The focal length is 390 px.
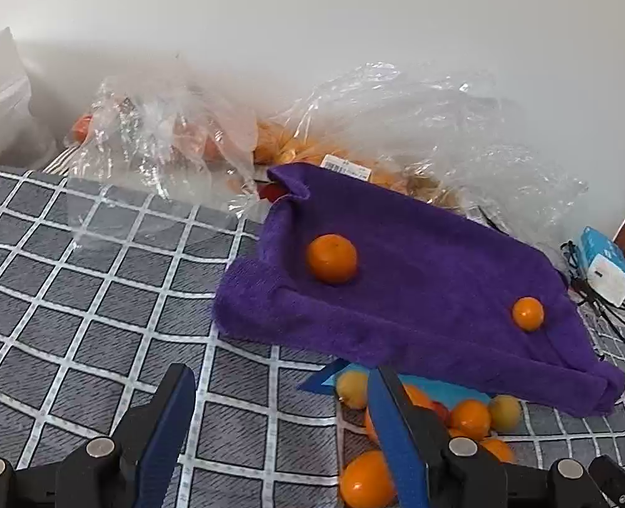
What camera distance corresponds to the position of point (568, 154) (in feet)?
1.746

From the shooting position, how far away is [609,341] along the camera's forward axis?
39.7cm

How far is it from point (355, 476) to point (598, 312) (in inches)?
18.92

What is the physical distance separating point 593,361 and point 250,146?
1.324 ft

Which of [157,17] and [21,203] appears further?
[157,17]

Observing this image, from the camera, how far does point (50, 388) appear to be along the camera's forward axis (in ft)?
0.556

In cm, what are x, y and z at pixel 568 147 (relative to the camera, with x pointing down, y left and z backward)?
(-18.2, -43.2, -52.5)

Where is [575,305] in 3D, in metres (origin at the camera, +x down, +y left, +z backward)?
(0.052, -0.293, -0.353)

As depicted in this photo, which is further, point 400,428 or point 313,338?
point 313,338

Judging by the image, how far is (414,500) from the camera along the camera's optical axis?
0.065 metres

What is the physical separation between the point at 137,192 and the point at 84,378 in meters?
0.184

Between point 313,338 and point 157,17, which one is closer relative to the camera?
point 313,338

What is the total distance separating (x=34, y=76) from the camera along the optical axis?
1.412 ft

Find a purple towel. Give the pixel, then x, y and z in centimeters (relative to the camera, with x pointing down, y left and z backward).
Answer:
(419,272), at (1.7, -10.4, -36.2)

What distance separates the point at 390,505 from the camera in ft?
0.585

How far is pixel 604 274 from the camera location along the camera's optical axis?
0.484 metres

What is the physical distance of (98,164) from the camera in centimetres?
29.9

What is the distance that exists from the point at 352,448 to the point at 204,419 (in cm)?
8.8
